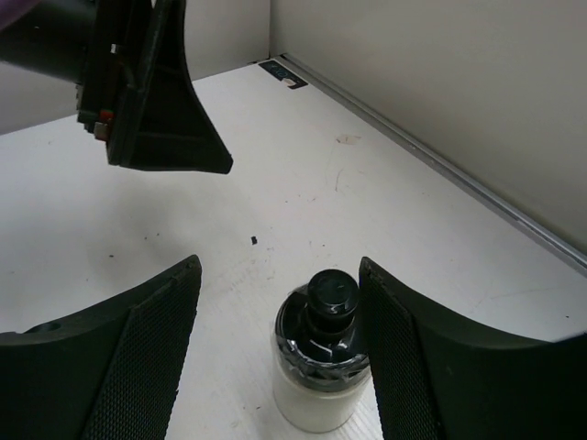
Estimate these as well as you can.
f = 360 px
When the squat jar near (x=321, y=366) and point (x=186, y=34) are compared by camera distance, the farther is point (x=186, y=34).
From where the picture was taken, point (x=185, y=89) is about 8.3 in away.
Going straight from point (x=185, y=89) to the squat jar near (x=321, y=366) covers 6.8 in.
